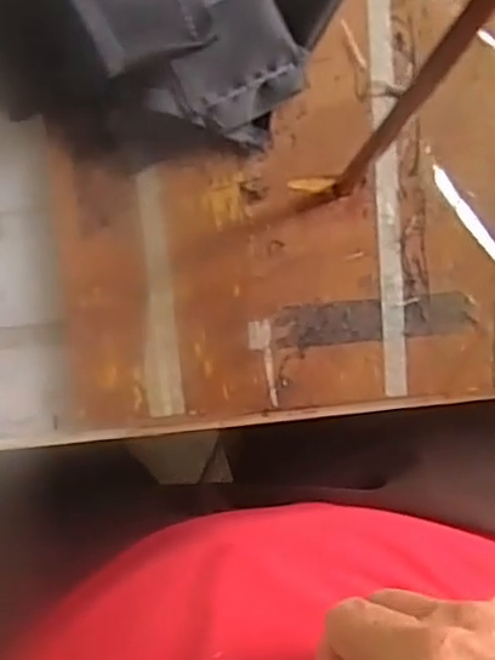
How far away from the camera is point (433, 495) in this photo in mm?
377

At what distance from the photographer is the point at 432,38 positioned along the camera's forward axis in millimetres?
331

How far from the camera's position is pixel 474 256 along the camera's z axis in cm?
33.5

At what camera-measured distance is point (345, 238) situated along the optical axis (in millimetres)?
331

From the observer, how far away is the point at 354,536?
32.9 centimetres

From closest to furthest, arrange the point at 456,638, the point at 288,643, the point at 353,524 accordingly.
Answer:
the point at 456,638, the point at 288,643, the point at 353,524

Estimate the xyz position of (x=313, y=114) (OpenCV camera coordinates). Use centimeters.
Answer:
(2.7, -8.6, 32.9)

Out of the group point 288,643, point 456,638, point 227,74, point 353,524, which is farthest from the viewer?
point 353,524

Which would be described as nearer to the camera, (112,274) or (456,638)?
(456,638)

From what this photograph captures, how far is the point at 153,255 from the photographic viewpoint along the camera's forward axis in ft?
1.07

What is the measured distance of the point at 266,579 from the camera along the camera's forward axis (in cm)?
30.1

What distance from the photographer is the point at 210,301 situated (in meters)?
0.33

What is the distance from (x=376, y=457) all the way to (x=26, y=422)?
0.18 m

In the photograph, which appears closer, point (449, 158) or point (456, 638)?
point (456, 638)

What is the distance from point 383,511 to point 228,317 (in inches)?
4.88

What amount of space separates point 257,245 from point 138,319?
5.8 cm

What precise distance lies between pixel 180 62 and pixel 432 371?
0.16 m

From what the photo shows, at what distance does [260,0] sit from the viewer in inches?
12.39

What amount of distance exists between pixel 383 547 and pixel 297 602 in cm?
5.4

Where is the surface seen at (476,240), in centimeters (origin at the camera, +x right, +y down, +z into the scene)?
(9.8, -3.7, 33.4)

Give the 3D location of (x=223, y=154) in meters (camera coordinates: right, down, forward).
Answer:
(-0.009, -0.069, 0.327)

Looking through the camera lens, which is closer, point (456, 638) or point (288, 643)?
point (456, 638)

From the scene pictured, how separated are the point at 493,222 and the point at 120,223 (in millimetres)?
156
